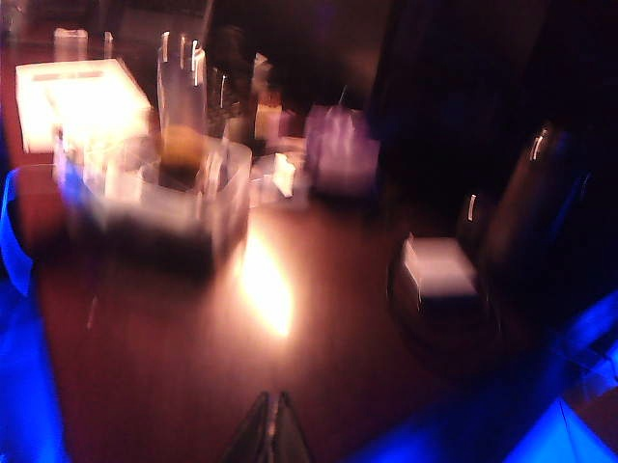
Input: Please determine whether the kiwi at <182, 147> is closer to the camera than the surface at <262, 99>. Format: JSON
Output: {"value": true}
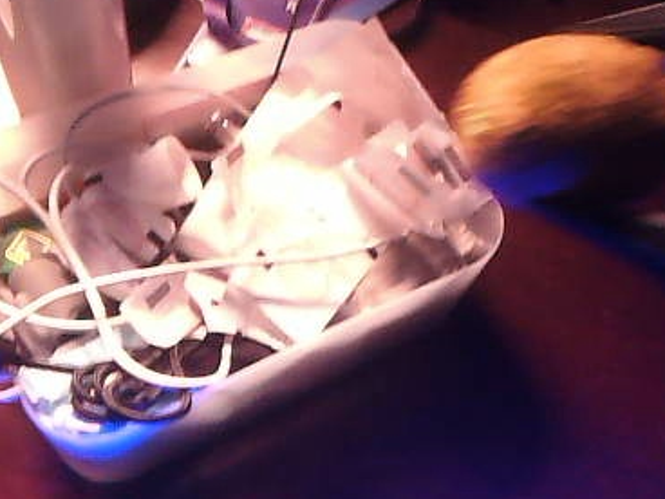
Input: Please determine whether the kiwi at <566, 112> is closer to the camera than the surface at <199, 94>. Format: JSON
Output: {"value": true}
